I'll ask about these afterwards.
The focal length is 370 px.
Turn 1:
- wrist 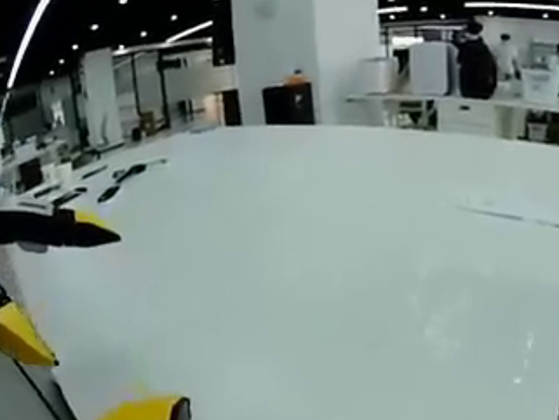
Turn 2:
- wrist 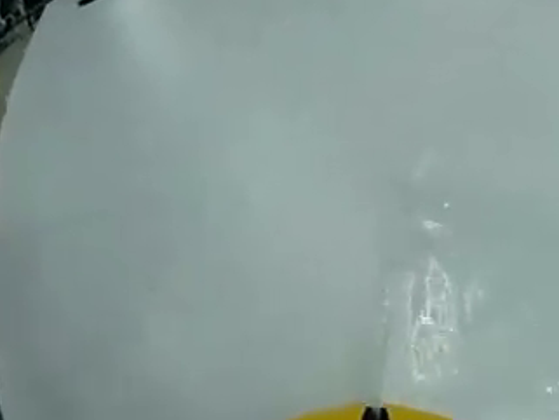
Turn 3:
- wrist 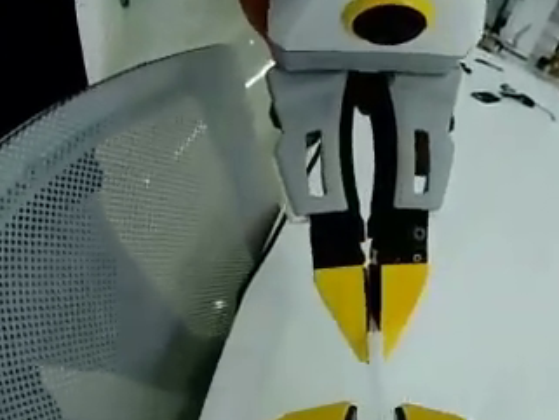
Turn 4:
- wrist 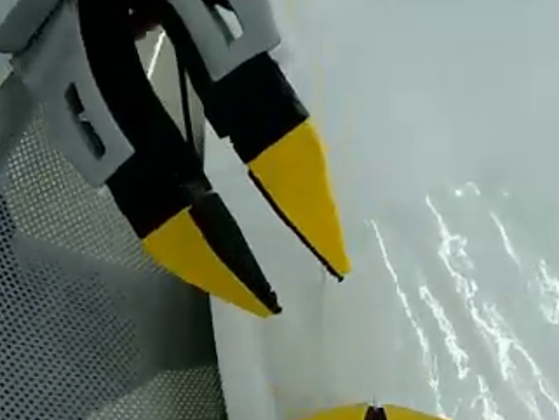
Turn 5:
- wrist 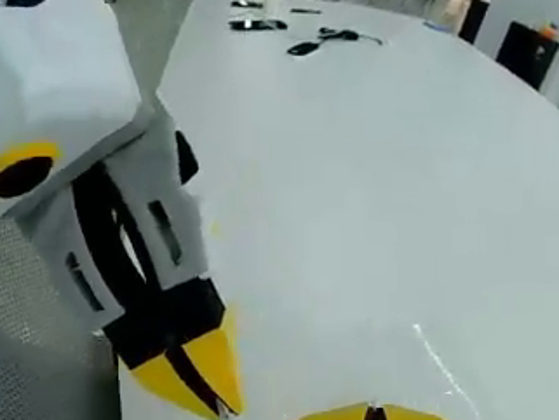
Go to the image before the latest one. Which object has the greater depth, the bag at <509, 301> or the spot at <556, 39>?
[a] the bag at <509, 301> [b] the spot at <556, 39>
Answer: b
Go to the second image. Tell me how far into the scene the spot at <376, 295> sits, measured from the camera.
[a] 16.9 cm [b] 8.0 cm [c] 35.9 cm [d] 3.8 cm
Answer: a
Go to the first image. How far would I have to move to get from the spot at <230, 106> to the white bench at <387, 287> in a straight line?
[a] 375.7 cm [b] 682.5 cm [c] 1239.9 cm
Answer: a
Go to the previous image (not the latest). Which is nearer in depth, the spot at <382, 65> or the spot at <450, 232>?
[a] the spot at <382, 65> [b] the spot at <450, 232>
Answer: b
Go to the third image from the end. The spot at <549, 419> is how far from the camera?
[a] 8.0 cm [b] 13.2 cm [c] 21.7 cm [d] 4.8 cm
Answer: c
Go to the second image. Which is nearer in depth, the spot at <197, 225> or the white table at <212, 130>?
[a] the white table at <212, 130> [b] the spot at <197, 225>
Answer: b
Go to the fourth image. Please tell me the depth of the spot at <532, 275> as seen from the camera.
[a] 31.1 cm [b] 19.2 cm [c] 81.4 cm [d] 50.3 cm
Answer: b
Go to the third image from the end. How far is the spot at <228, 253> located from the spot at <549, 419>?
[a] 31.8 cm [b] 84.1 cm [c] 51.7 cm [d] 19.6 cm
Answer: a
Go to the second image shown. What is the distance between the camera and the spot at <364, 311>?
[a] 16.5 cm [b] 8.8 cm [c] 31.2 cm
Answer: a
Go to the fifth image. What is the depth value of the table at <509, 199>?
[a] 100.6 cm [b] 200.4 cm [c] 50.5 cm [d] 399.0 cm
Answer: c
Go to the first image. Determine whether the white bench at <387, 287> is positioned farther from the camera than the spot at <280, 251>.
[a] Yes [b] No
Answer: b
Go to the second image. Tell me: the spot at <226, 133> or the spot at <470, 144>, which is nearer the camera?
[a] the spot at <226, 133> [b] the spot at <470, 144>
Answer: b
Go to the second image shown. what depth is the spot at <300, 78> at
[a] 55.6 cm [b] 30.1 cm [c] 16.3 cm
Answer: b
